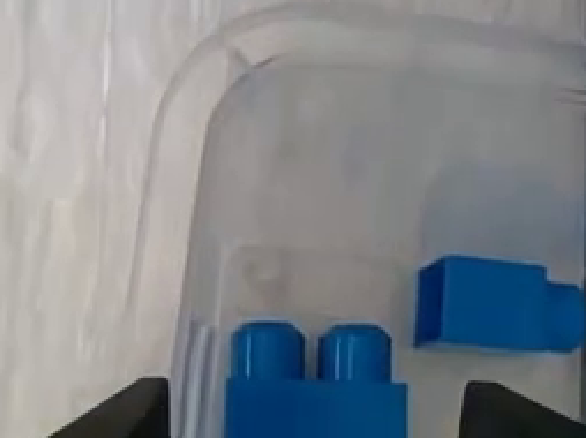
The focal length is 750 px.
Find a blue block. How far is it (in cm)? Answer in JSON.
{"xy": [487, 303], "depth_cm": 25.9}
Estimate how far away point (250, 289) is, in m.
0.295
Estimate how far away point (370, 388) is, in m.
0.252
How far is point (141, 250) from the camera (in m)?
0.294
